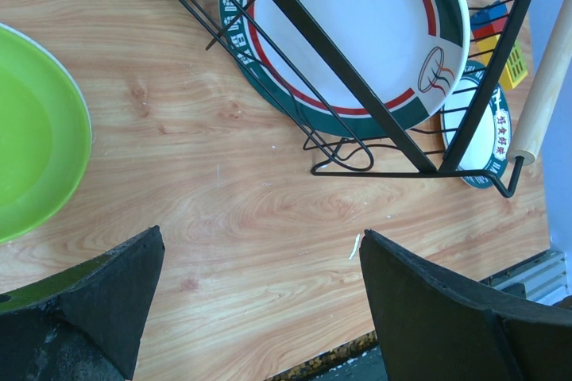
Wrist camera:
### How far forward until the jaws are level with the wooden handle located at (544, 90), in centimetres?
14 cm

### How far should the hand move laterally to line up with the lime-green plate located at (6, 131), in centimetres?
18 cm to the left

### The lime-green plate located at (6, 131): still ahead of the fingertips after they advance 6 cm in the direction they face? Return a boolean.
True

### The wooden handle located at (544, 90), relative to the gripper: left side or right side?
Right

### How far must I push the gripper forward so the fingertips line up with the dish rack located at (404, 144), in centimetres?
10 cm

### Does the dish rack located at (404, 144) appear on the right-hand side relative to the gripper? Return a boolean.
True

